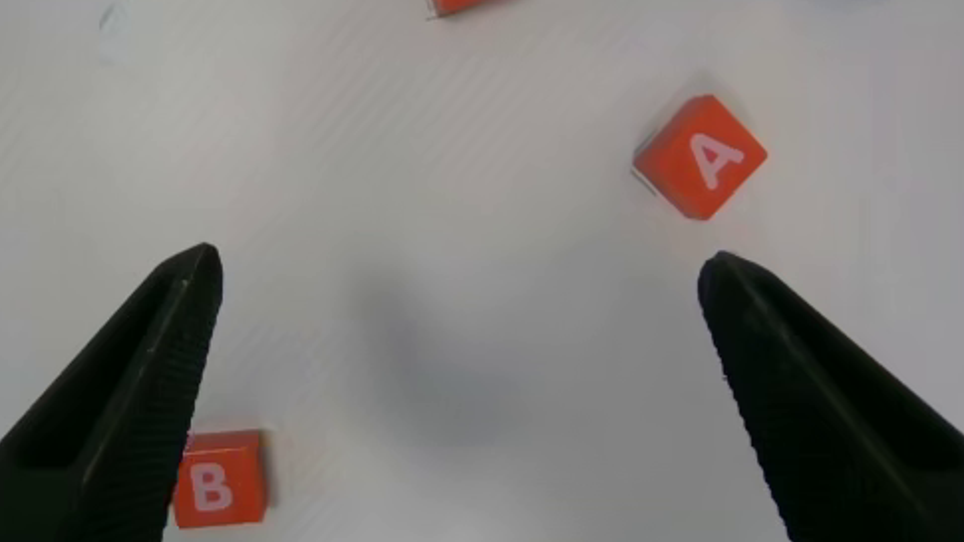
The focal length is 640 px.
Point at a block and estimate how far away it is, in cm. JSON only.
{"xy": [702, 155], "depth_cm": 20.8}
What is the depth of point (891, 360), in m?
0.241
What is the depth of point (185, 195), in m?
0.216
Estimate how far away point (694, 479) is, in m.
0.245
